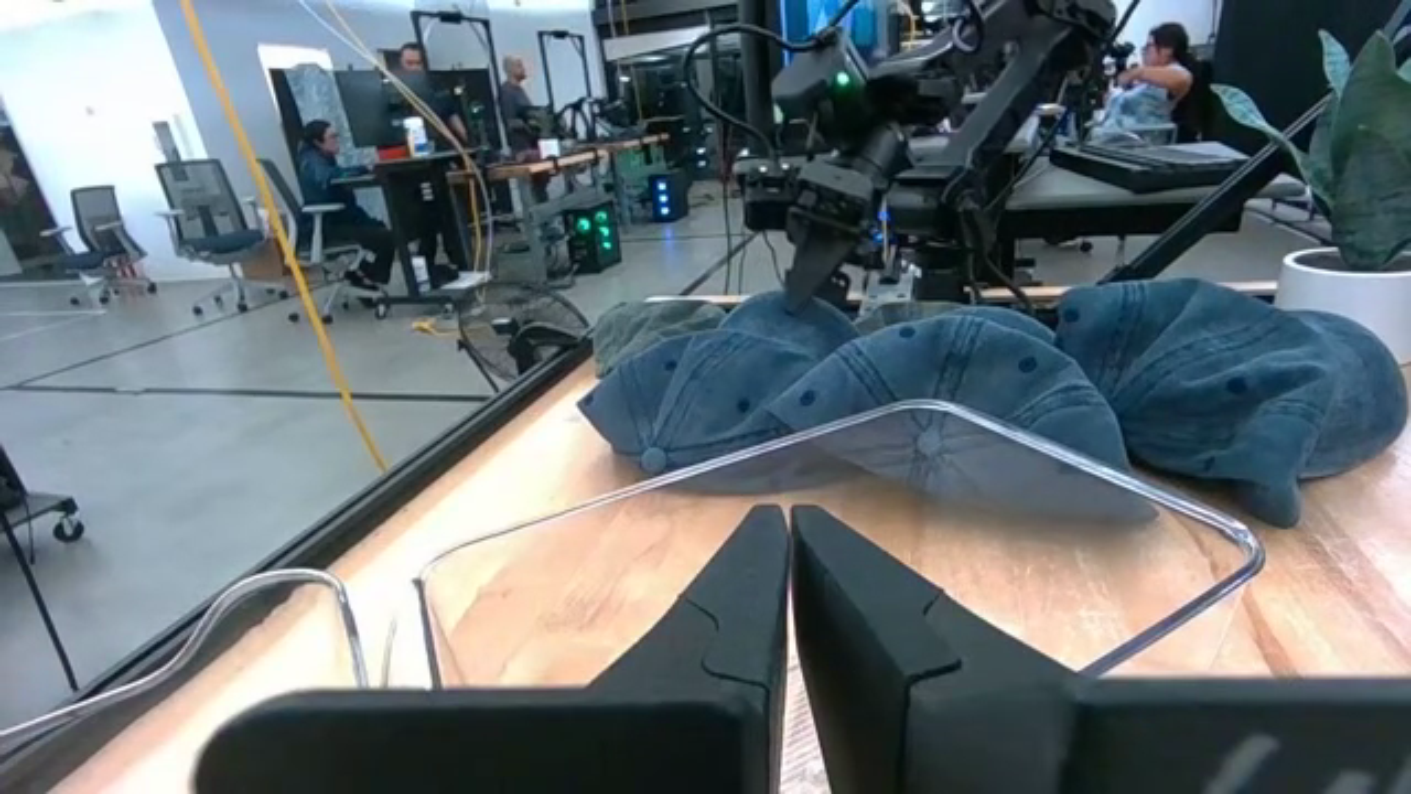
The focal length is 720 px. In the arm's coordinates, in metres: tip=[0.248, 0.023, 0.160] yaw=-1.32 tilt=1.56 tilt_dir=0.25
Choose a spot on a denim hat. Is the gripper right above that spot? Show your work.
Denim hat: at (1251, 389)
Where the gripper would land: below the image
Error right in the image ≈ 0.279 m
Error up in the image ≈ 0.276 m
Image right, in the arm's axes = (cos(yaw), sin(yaw)) = (cos(-1.32), sin(-1.32)) = (0.248, -0.969)
Image up, in the arm's axes = (-sin(yaw), cos(yaw)) = (0.969, 0.248)
Move = error right × image right + error up × image up = 0.279 × (0.248, -0.969) + 0.276 × (0.969, 0.248) = (0.337, -0.202) m
Goal = tip + move = (0.248, 0.023) + (0.337, -0.202) = (0.585, -0.179) m
Distance to move = √(0.337² + (-0.202)²) = 0.393 m
Lined up (within 0.02 m)? 0.393 ≥ 0.02, so no
